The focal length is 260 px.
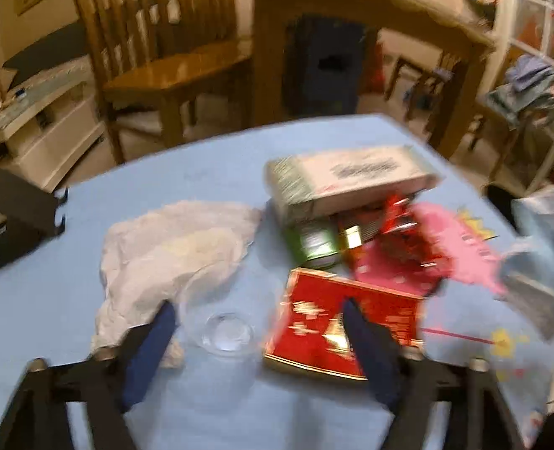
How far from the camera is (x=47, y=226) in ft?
0.603

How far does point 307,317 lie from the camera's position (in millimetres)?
149

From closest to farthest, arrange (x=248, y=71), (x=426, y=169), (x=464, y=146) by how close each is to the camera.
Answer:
1. (x=426, y=169)
2. (x=248, y=71)
3. (x=464, y=146)

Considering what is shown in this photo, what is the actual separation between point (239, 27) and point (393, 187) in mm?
2103

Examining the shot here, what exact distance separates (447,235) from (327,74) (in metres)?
1.321

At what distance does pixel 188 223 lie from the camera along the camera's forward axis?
0.676 ft

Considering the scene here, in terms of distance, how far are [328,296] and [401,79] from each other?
2.493 metres

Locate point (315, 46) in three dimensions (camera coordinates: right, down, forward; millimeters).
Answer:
(222, -952, 1125)

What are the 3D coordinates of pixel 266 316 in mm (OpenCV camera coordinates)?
(-6, 60, 162)

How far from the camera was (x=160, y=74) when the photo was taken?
2.102ft

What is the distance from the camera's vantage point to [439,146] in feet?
2.776

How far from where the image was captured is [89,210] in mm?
213

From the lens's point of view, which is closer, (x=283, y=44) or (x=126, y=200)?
(x=126, y=200)

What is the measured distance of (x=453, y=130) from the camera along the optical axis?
0.778 metres

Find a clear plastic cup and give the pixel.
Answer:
(219, 319)

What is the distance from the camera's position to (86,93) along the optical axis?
39.87 inches

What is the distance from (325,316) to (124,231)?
16.4 cm

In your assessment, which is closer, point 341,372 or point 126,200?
point 341,372
